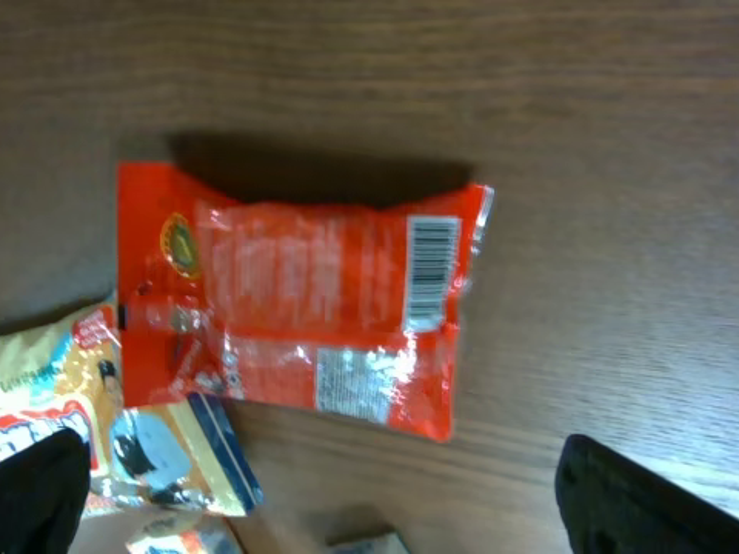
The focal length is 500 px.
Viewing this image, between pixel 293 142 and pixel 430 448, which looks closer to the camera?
pixel 293 142

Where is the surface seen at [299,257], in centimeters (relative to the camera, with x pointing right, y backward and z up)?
(-2.7, -18.7, 0.7)

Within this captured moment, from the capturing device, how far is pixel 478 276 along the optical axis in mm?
218

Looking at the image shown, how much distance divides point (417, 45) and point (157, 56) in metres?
0.117

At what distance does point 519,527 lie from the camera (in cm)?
25.1

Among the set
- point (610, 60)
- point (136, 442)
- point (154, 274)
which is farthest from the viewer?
point (136, 442)

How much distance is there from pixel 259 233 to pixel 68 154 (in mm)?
131

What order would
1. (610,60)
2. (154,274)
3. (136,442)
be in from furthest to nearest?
1. (136,442)
2. (154,274)
3. (610,60)

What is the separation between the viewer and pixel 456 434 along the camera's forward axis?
242mm

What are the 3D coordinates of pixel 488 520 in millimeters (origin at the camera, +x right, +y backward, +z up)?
(58, -253, -121)

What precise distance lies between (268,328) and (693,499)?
0.151m

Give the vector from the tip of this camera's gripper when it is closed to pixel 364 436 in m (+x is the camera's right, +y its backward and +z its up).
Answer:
(0.006, -0.159, -0.046)

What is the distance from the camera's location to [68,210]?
25.0 cm

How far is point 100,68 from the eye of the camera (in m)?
0.223

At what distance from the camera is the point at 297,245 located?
18.6cm

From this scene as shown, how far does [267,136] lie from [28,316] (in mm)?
188

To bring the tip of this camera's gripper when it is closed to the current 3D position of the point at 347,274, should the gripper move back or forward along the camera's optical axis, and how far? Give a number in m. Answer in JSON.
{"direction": "forward", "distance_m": 0.091}

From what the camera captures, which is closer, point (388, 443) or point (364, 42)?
point (364, 42)

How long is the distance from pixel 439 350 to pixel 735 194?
0.119 metres

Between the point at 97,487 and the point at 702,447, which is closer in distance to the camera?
the point at 702,447

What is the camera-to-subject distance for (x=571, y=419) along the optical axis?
0.229 meters

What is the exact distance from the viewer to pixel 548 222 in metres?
0.206

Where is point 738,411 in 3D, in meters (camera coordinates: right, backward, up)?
(0.147, -0.214, -0.054)

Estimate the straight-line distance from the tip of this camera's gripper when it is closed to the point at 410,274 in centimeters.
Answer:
9.8

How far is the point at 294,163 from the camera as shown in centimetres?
21.9

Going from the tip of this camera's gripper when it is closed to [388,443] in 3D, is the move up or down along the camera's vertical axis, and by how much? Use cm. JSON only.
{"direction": "down", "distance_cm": 4.9}

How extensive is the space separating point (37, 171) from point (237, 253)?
14.3 centimetres
